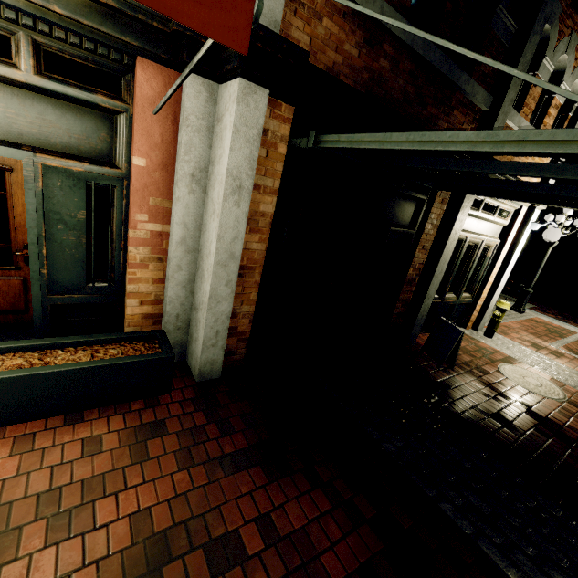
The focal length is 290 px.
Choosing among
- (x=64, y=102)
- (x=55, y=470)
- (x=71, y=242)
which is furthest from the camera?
(x=71, y=242)

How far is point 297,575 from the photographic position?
1.91 m

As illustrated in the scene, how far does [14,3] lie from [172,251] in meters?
2.05

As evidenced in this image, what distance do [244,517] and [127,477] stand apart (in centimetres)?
95

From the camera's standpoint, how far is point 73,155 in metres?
2.68

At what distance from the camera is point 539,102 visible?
5.44 meters

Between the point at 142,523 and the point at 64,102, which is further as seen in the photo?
the point at 64,102

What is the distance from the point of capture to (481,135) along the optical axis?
180 centimetres

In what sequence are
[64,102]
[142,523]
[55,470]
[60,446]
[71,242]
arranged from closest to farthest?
[142,523], [55,470], [60,446], [64,102], [71,242]

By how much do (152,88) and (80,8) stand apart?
63 centimetres

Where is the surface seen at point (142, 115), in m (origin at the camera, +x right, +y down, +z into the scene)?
(-1.34, -1.59, 2.69)

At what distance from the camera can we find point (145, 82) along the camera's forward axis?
2606mm

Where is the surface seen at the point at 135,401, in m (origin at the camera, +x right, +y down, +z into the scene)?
(-1.56, 1.13, 2.95)

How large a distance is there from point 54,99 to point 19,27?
1.50 feet

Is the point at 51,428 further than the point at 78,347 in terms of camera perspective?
No

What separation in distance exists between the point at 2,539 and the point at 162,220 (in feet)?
8.70

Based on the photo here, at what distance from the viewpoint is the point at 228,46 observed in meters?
1.17

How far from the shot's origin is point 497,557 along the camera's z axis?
2.27 metres

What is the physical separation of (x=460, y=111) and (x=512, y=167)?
105 inches

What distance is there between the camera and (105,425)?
8.61 ft

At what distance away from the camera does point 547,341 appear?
26.5 ft

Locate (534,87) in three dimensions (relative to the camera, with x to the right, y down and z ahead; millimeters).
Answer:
(4069, -3355, 4865)

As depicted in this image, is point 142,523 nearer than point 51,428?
Yes
